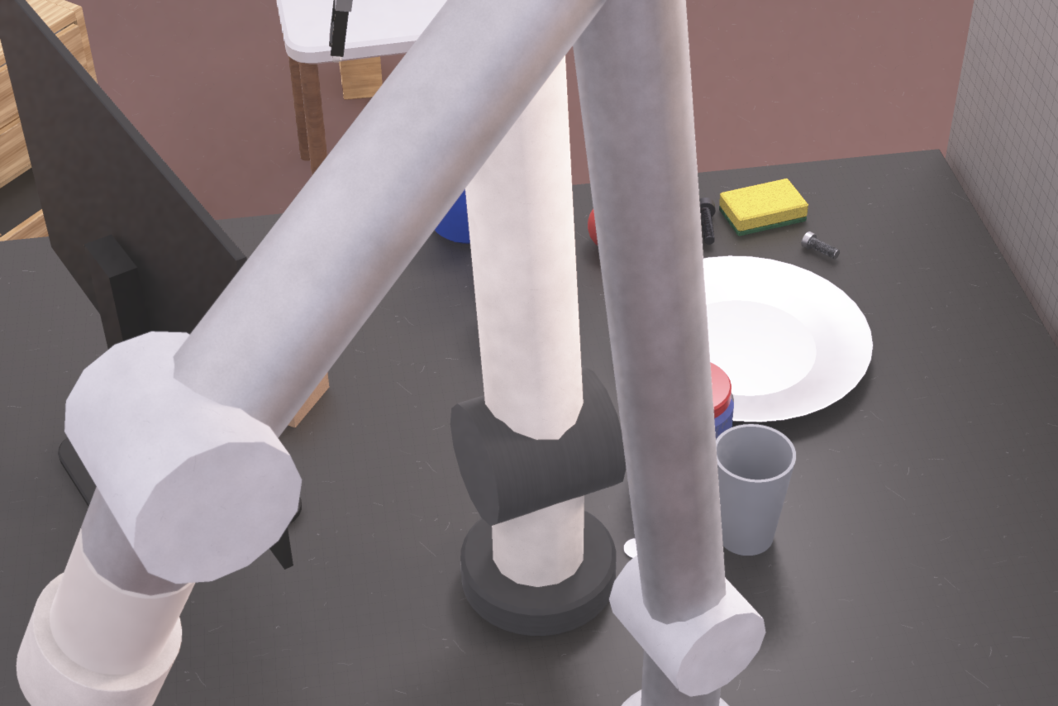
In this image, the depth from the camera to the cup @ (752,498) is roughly one hundred forty-eight centimetres.
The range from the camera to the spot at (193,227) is one hundred twenty-three centimetres.
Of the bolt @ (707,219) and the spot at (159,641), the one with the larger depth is the bolt @ (707,219).
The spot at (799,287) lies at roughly one hundred eighty centimetres from the camera.
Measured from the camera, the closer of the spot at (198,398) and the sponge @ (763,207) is the spot at (198,398).
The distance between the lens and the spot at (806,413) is one hundred sixty-five centimetres.
